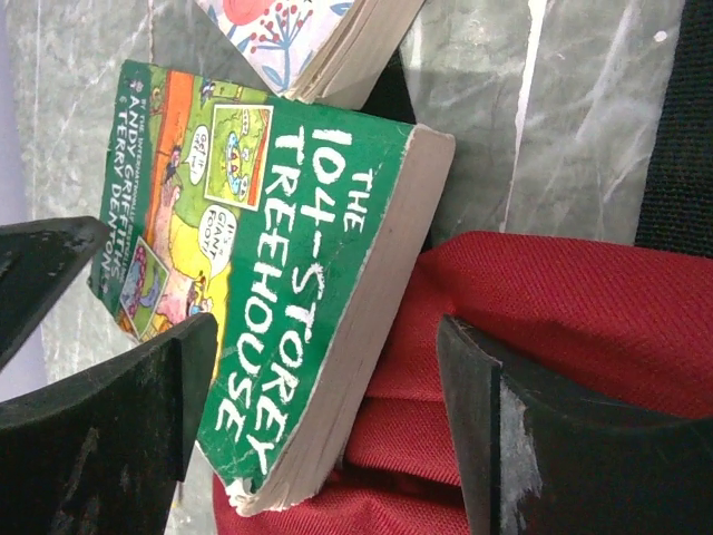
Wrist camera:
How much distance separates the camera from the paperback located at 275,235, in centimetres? Approx. 16.8 centimetres.
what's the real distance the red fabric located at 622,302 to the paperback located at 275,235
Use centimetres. Approx. 10.9 centimetres.
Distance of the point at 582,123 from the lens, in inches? Approx. 5.1 inches.
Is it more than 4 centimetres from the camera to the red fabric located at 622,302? Yes.
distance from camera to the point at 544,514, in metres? Approx. 0.072 metres.
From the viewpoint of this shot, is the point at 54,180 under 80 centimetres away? Yes.
